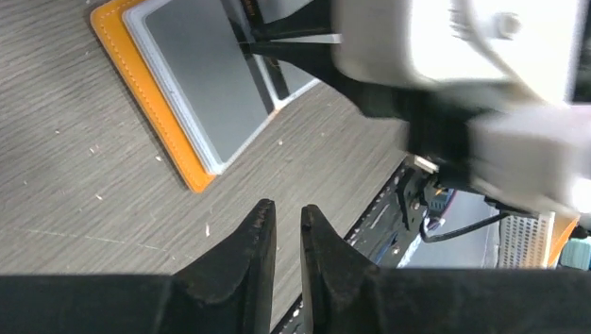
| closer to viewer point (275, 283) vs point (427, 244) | Point (275, 283) |
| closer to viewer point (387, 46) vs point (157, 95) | Point (387, 46) |
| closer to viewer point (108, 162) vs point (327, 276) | Point (327, 276) |
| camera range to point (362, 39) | 8 centimeters |
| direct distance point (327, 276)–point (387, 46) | 4 centimeters |
